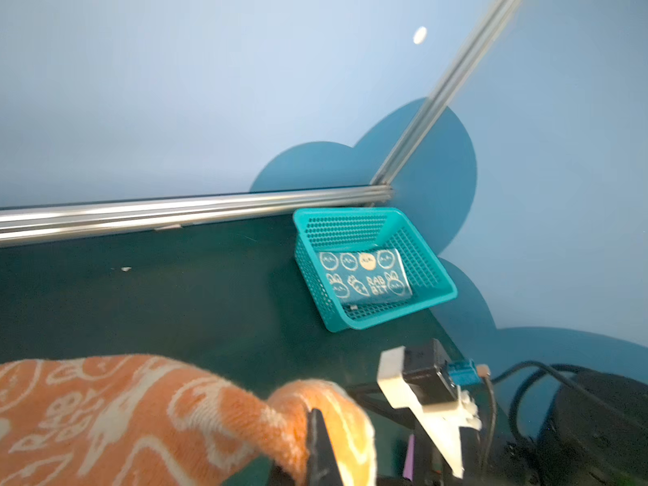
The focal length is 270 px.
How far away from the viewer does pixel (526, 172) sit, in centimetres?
57.9 cm
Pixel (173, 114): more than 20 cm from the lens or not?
yes
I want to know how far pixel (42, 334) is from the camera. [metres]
0.325 m
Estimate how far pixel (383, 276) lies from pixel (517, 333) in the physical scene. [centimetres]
31.0 cm
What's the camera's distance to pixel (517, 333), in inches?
24.8 in
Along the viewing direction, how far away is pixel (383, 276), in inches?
26.2 in
